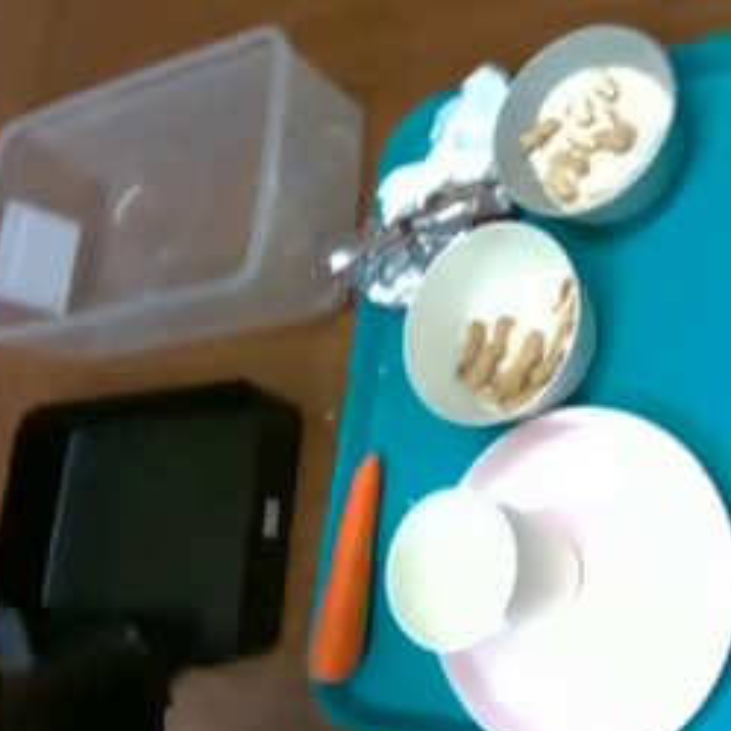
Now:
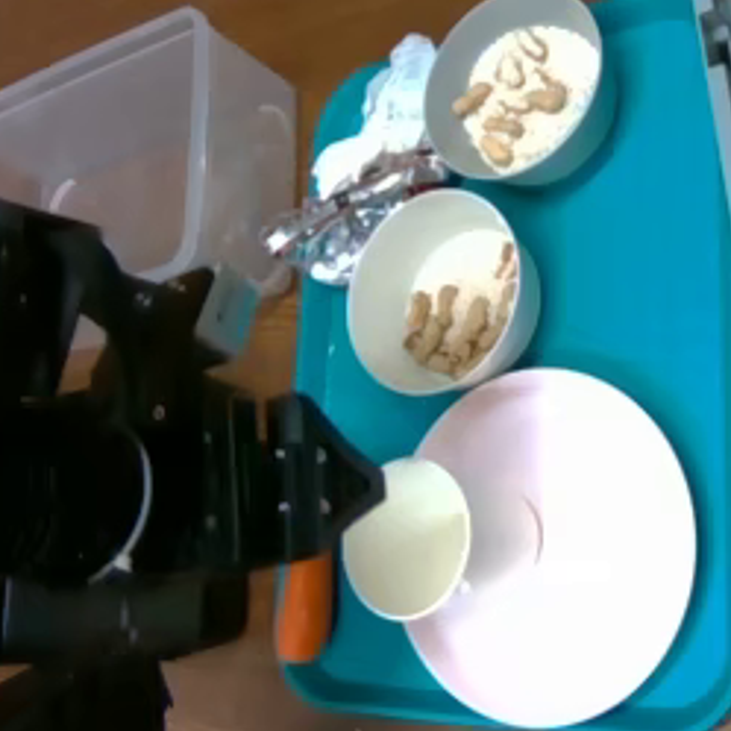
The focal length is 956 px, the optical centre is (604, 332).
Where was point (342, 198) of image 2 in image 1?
[405, 223]
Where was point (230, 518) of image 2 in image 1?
moved
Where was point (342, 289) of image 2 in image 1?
[398, 312]
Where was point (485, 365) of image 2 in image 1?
[538, 400]
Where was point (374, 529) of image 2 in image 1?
[417, 556]
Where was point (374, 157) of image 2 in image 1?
[439, 184]
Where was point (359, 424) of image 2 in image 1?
[407, 448]
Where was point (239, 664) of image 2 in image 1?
[270, 679]
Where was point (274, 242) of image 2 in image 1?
[336, 262]
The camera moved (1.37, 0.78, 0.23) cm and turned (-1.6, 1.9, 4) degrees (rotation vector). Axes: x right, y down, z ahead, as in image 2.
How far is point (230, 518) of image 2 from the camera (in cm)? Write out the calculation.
Same point in image 1: it moved, so can't triangulate
Depth ≈ 35.6 cm
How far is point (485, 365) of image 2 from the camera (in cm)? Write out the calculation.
Same point in image 1: (538, 400)
Lens distortion: small
Corrected for the turn = (538, 400) rotated by (1.6, -1.9, -4) degrees = (510, 379)
Parallax in x = 510 − 485 = 25 px
Pixels from centre = 510 − 604 = -94 px
Depth = (focal length × move right − pixels from centre × move ahead) ÷ parallax = (956 × 1.37 − (-94) × 0.23) ÷ 25 = (1309.72 − (-21.62)) ÷ 25 = 1331.34 ÷ 25 = 53.3 cm
